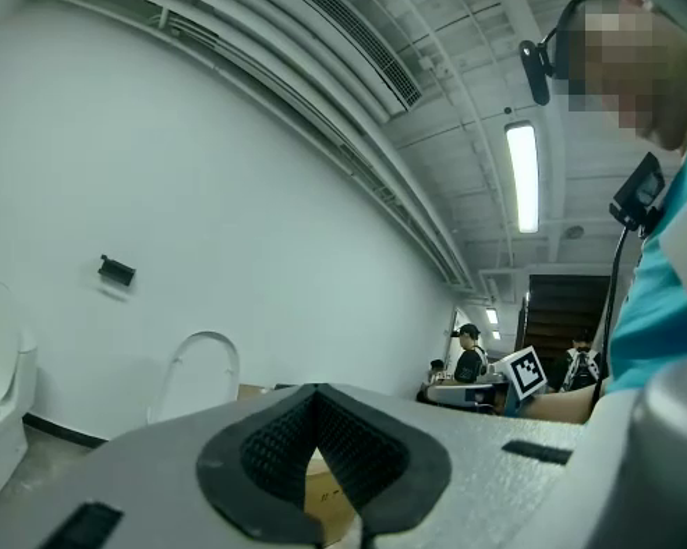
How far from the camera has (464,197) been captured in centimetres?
213.3

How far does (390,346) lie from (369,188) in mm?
1711

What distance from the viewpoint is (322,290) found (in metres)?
1.652

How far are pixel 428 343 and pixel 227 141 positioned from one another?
349.1 centimetres

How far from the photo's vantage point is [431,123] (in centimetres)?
152.6

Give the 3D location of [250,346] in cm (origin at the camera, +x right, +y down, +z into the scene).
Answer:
(-59.1, 46.5, 121.7)

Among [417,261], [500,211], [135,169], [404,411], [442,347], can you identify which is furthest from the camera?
[442,347]

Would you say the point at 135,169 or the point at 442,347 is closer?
the point at 135,169

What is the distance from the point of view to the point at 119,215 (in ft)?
2.293

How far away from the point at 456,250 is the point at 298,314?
2075mm

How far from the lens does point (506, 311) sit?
396.6 centimetres

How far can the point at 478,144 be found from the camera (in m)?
1.514

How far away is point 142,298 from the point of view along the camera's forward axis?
79.3 centimetres

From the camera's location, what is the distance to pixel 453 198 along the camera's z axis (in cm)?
222.8

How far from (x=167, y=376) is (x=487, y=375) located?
1112 mm

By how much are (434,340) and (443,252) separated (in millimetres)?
1507

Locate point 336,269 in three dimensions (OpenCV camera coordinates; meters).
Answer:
(-0.057, -0.042, 1.763)

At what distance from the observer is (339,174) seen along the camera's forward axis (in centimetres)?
180.1

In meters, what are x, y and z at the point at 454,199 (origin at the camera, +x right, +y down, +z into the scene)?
(1.269, -0.836, 2.231)

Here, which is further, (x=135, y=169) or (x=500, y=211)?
(x=500, y=211)

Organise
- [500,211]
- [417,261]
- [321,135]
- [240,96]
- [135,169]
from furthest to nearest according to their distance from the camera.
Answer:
[417,261] > [500,211] > [321,135] > [240,96] > [135,169]

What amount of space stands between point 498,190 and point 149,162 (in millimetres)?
2578

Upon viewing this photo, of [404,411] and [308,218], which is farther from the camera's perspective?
[308,218]
